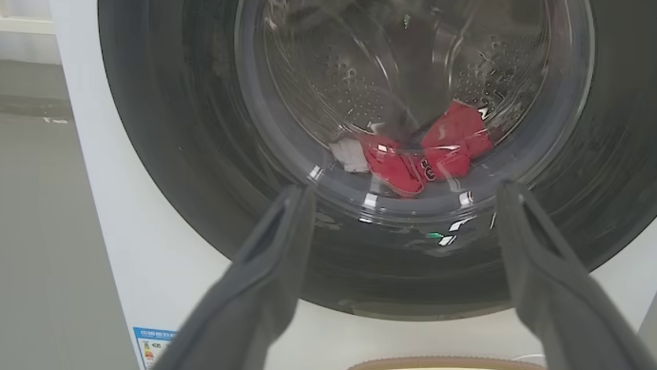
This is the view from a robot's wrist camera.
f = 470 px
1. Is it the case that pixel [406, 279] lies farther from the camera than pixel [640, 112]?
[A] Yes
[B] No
[A] Yes
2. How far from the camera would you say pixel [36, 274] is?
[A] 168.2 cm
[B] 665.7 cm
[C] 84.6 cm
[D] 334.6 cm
[C] 84.6 cm
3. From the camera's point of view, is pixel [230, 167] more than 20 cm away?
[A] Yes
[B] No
[A] Yes
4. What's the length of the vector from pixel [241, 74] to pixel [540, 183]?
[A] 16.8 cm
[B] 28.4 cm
[B] 28.4 cm
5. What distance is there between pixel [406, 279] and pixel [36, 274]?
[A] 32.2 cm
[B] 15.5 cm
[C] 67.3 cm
[C] 67.3 cm
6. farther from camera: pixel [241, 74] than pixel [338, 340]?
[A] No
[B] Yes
[A] No
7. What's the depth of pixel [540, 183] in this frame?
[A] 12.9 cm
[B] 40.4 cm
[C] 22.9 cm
[B] 40.4 cm
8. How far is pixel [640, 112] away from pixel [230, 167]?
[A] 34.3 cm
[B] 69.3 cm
[A] 34.3 cm
